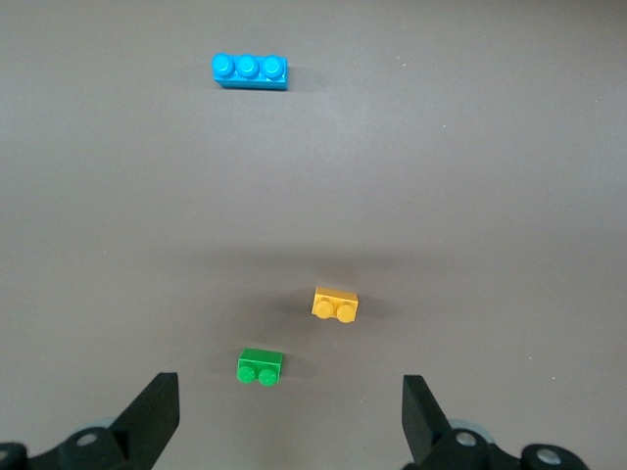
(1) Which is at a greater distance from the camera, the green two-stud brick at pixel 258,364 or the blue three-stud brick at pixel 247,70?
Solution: green two-stud brick
